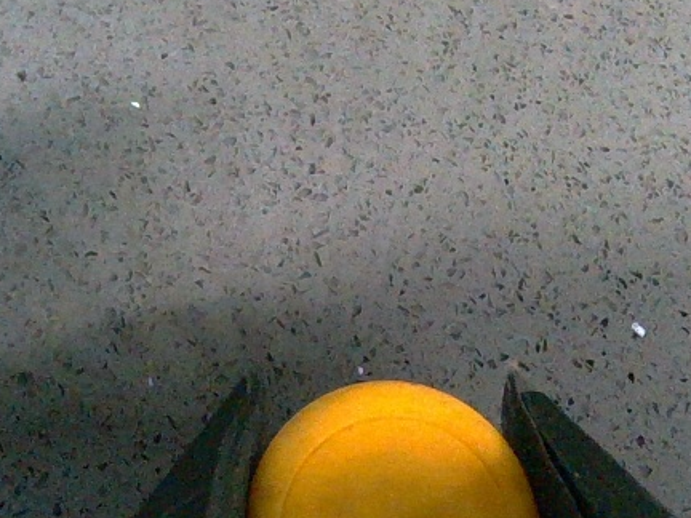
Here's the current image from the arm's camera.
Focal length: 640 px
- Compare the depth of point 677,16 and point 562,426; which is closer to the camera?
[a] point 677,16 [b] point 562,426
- b
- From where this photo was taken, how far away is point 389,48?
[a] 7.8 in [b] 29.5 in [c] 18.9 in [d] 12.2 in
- a
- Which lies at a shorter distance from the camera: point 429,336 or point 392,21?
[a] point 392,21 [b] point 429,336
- b
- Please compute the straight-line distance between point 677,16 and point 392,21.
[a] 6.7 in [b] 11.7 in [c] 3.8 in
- c
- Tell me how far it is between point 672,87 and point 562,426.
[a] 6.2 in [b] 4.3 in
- a
